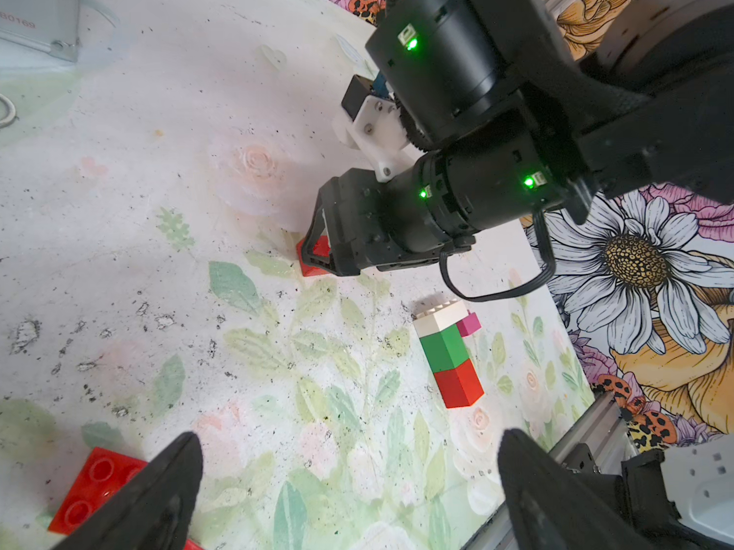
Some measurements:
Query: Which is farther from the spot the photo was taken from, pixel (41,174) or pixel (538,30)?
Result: pixel (41,174)
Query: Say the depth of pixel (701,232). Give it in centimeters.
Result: 57.0 centimeters
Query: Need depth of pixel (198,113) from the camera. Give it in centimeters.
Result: 29.9 centimeters
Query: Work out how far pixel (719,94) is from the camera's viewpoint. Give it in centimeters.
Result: 11.1 centimeters
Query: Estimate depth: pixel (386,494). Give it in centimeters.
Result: 29.1 centimeters
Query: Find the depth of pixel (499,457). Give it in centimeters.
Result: 10.1 centimeters
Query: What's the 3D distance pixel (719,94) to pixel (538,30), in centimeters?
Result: 6.4 centimeters
